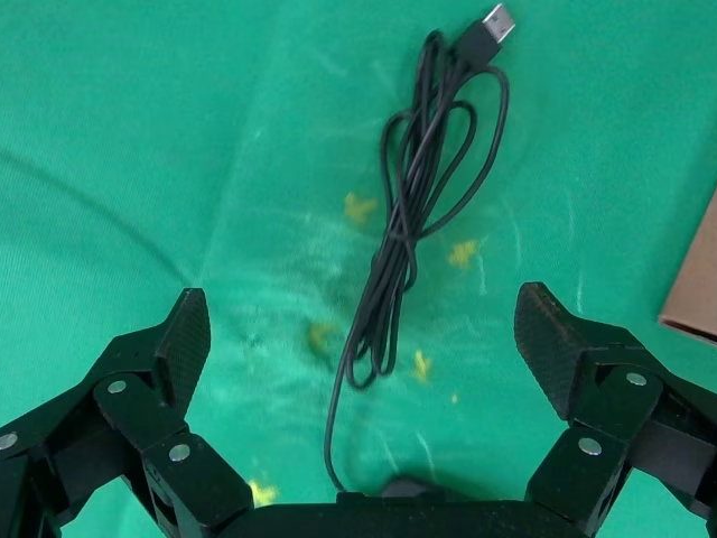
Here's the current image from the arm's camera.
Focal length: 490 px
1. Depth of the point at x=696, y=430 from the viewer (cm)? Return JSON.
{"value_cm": 9.6}
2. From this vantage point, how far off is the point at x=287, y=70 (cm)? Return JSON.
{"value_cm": 20.4}
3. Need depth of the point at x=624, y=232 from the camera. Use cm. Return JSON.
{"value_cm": 26.4}
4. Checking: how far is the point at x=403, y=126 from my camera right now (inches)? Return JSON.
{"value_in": 8.7}
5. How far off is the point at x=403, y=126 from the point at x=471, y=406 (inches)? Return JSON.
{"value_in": 5.8}
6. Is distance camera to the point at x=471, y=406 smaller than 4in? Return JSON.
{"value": false}
